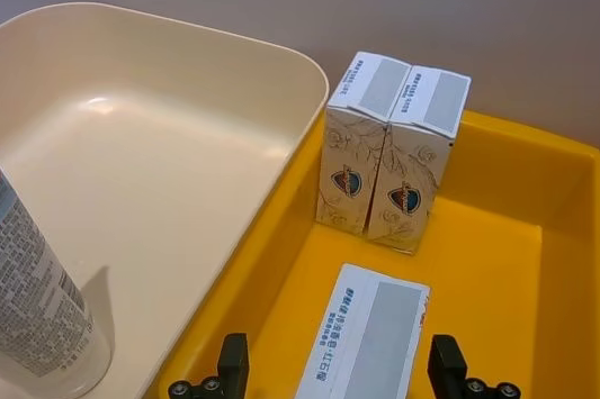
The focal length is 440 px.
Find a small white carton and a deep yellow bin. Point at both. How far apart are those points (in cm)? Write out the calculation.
Small white carton: at (351, 392), depth ≈ 14.3 cm
Deep yellow bin: at (517, 254), depth ≈ 30.9 cm
Difference in the image plane ≈ 13.9 cm
Depth difference = 30.9 - 14.3 = 16.6 cm
Total distance = √(difference in the image plane² + depth difference²) = √(13.9² + 16.6²) = 21.7 cm
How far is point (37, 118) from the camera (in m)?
0.360
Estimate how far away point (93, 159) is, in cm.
35.0
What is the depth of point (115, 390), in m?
0.243
